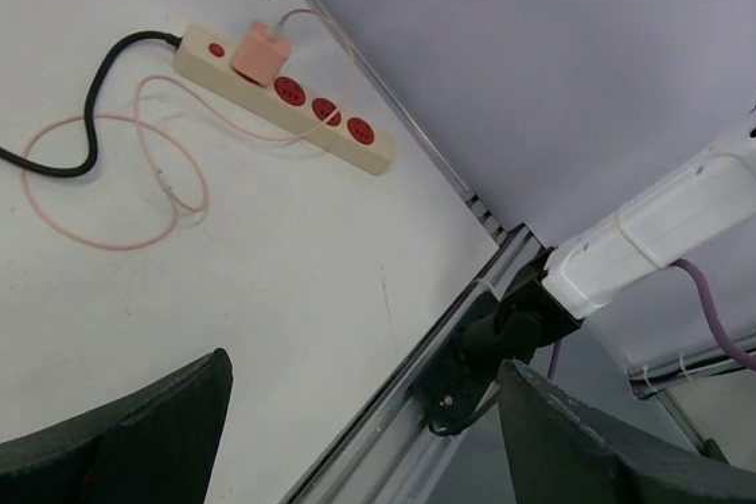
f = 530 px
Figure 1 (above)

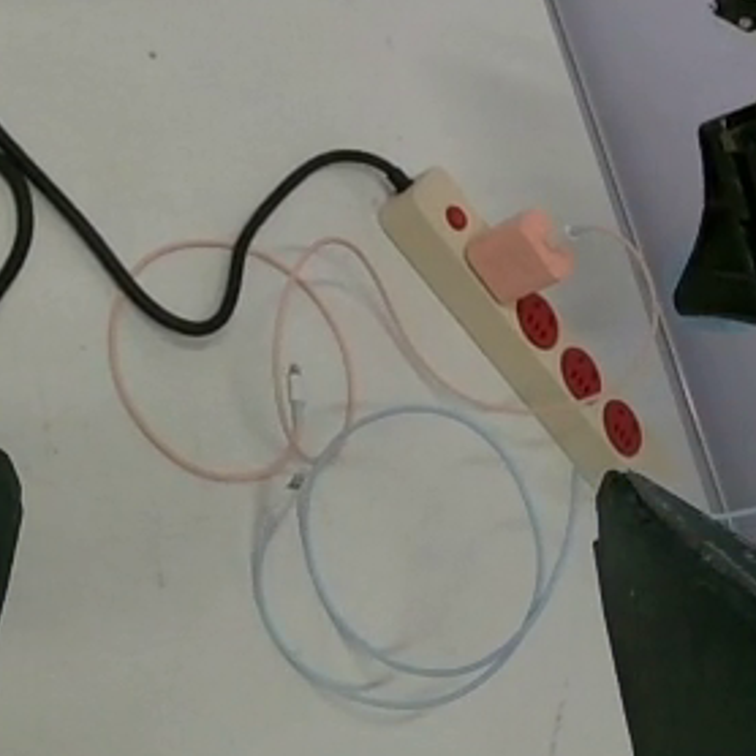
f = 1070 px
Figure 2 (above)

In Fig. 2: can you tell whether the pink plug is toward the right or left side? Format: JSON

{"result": "right"}

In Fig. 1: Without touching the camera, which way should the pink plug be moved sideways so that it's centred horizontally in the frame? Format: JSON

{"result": "right"}

